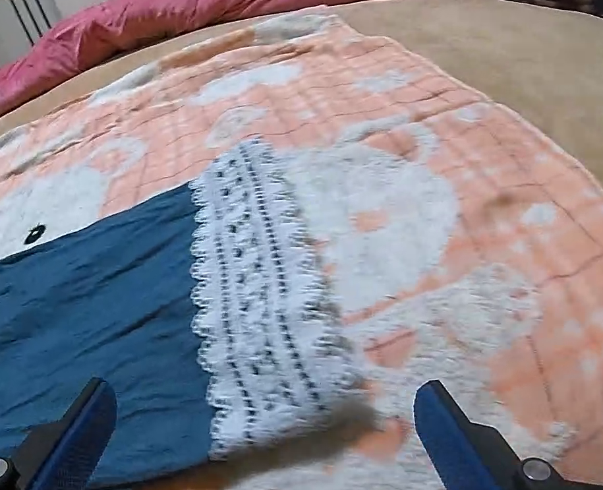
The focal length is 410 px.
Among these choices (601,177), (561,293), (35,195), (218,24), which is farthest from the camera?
(218,24)

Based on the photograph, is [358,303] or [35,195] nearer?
[358,303]

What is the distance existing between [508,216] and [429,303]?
85mm

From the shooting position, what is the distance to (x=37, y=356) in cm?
20.9

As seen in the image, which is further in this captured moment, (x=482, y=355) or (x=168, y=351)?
(x=168, y=351)

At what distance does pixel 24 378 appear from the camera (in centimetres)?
19.7

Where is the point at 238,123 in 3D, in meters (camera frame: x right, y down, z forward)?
(-0.062, -0.122, 0.390)

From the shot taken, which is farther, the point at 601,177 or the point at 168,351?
the point at 601,177

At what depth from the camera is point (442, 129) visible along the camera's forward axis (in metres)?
0.31

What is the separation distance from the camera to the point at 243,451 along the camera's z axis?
14.8cm

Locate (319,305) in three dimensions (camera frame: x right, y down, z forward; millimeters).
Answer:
(8, 26, 176)

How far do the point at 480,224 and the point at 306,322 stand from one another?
0.12 m

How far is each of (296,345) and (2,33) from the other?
3793mm

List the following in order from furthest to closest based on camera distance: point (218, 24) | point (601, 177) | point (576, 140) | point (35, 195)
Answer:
1. point (218, 24)
2. point (35, 195)
3. point (576, 140)
4. point (601, 177)

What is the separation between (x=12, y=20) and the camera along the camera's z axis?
232.2 centimetres

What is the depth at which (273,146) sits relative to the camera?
13.42 inches

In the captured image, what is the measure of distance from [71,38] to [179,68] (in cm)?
61.7

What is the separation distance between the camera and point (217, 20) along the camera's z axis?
0.88 metres

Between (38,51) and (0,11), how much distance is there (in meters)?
2.53

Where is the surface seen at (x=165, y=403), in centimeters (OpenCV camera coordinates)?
(-6.2, 7.3, 16.9)

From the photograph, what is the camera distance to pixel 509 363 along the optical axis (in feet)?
0.52

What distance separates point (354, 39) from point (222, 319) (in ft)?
1.45

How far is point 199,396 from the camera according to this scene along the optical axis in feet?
0.55
